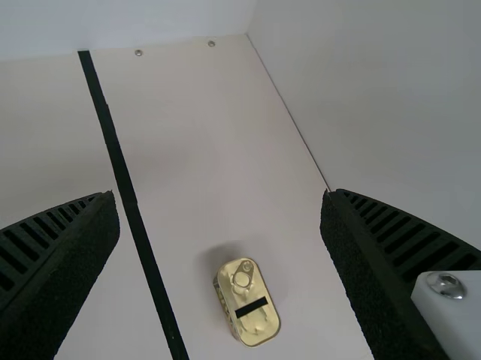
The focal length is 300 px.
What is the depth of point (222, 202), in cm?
45.3
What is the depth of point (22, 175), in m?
0.40
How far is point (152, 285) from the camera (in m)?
0.38
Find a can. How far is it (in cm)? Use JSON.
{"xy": [241, 289], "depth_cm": 36.4}
